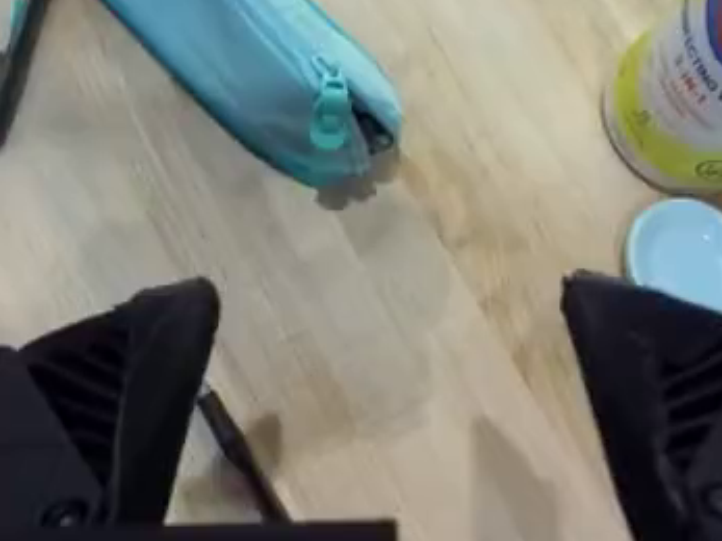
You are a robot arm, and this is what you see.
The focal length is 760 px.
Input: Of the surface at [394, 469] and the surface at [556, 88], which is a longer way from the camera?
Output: The surface at [556, 88]
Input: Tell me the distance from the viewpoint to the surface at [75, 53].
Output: 42.7 cm
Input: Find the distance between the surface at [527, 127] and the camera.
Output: 45.5 cm
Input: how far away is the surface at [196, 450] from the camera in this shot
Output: 38.5 cm
